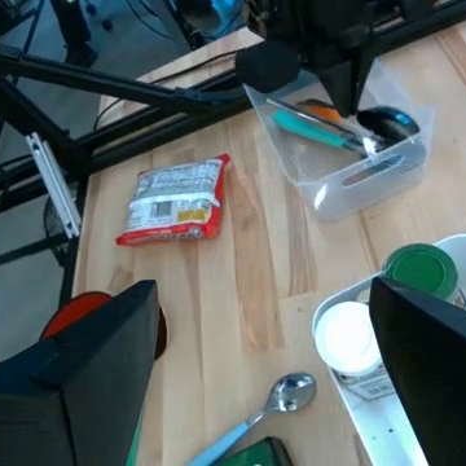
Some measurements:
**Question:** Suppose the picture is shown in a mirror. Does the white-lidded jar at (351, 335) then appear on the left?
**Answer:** yes

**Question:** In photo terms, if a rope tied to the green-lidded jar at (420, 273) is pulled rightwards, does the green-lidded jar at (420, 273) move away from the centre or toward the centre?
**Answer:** away from the centre

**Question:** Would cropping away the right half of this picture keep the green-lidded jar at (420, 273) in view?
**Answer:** no

